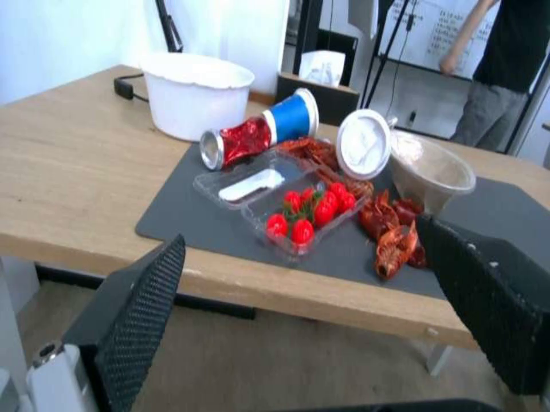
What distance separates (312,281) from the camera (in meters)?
0.307

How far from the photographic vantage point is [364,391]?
1.061m

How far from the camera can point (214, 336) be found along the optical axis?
1.097 m

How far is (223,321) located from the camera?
3.792 ft

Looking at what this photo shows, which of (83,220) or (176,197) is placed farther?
(176,197)

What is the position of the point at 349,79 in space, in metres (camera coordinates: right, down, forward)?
(0.671, -0.938, 2.578)

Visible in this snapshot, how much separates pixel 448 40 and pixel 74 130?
2.785 m

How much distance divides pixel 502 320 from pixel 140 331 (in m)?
0.102

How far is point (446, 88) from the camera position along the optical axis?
9.048 ft

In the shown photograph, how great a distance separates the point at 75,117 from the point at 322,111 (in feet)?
1.818

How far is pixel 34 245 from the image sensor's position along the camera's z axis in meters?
0.273

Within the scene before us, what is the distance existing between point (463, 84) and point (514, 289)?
10.962 ft

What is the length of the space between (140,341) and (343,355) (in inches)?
46.90

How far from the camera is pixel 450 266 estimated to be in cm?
9.5

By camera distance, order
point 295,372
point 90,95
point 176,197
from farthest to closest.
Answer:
point 295,372, point 90,95, point 176,197

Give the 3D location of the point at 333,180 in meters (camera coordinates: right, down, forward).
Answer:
(0.089, -0.040, 0.448)

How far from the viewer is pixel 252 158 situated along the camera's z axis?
18.89 inches

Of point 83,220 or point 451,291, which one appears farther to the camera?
point 83,220

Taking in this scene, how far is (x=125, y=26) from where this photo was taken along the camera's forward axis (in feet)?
2.535

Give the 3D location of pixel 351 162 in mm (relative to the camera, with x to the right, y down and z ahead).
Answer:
(116, -60, 435)

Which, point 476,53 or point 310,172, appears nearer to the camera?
point 310,172

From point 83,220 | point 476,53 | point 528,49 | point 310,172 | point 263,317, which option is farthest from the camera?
point 476,53

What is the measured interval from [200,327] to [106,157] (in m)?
0.809
